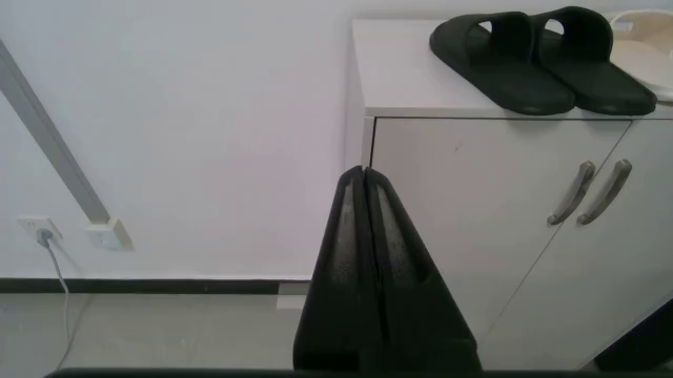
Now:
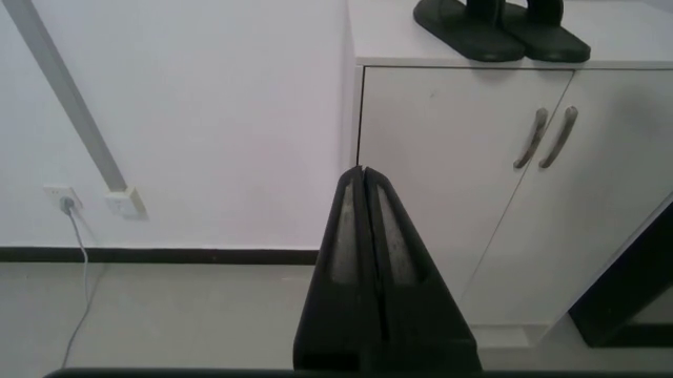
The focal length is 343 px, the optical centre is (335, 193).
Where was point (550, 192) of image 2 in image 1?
[587, 248]
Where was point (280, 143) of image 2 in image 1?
[276, 174]
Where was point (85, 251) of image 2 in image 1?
[64, 282]
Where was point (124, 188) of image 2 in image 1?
[107, 220]
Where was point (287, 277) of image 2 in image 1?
[285, 306]
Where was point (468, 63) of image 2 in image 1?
[503, 113]
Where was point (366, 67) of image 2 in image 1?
[378, 118]
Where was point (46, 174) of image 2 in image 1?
[20, 205]
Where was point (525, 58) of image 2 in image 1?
[574, 109]
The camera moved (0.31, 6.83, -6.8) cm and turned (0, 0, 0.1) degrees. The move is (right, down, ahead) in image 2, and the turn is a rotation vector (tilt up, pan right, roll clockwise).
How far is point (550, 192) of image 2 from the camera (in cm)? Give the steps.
Same point in image 1: (587, 248)
Lens distortion: small
With the camera's turn undone = (587, 248) rotated by (0, 0, -0.1) degrees = (587, 248)
Disparity in y = 248 - 192 = 56 px
Pixels from centre = 248 - 193 = 55 px
Depth = (focal length × move down - pixels from centre × move ahead) / disparity = (343 × 6.83 - 55 × (-6.8)) / 56 = (2342.69 - (-374)) / 56 = 2716.69 / 56 = 48.5 cm
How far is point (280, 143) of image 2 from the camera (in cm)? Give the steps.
Same point in image 1: (276, 174)
Lens distortion: small
With the camera's turn undone = (276, 174) rotated by (0, 0, -0.1) degrees = (276, 174)
Disparity in y = 174 - 143 = 31 px
Pixels from centre = 174 - 193 = -19 px
Depth = (focal length × move down - pixels from centre × move ahead) / disparity = (343 × 6.83 - (-19) × (-6.8)) / 31 = (2342.69 - 129.2) / 31 = 2213.49 / 31 = 71.4 cm
